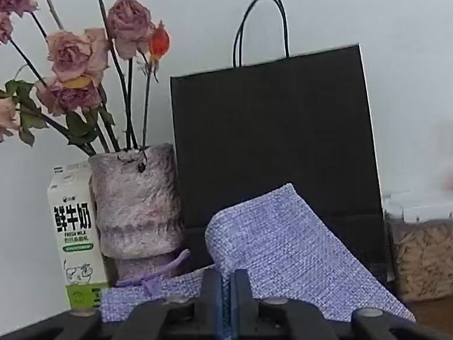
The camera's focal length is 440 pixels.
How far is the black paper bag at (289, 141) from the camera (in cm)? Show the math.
Real span ≈ 24.8 cm
Edge pixels: (177, 158), (371, 130)
Span in pixels = √((371 - 177)² + (158 - 130)²) = 196 px
Distance from the camera = focal length × real span / span in pixels = 440 × 24.8 / 196 = 55.7 cm
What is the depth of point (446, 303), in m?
0.486
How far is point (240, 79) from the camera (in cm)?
55.0
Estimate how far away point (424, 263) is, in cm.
50.0
